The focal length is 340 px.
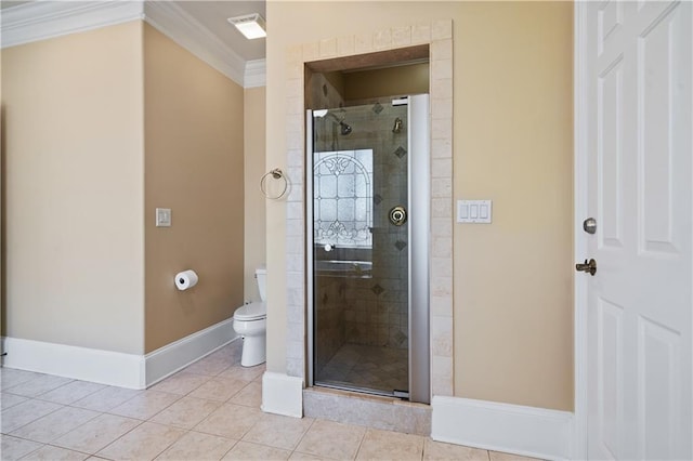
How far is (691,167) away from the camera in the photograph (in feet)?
2.73

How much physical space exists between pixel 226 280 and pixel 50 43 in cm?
221

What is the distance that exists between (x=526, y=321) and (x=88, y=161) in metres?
2.92

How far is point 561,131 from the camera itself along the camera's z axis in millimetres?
1545

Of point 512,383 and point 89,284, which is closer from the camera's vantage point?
point 512,383

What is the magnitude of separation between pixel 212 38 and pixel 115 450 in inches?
112

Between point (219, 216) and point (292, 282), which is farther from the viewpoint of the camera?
point (219, 216)

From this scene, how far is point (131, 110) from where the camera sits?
2.28 metres

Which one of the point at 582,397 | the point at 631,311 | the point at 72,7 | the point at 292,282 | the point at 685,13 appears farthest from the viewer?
the point at 72,7

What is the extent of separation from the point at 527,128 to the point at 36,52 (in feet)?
11.1

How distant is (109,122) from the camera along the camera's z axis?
2.34 metres

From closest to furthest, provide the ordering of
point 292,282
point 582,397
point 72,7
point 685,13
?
1. point 685,13
2. point 582,397
3. point 292,282
4. point 72,7

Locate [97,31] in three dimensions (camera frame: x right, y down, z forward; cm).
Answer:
(-172, -138, 237)

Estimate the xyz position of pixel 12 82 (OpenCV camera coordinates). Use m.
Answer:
(-2.56, -1.13, 2.61)

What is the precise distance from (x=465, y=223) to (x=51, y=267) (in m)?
2.89

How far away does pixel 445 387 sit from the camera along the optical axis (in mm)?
1686

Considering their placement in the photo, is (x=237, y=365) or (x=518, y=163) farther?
(x=237, y=365)

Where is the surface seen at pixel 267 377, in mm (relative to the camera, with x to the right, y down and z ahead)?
(-449, 840, 1954)

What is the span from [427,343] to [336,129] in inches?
51.0

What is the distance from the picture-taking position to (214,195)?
9.73ft

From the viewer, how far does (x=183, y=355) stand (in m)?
2.57

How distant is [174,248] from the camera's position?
99.7 inches

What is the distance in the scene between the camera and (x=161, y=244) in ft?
7.93
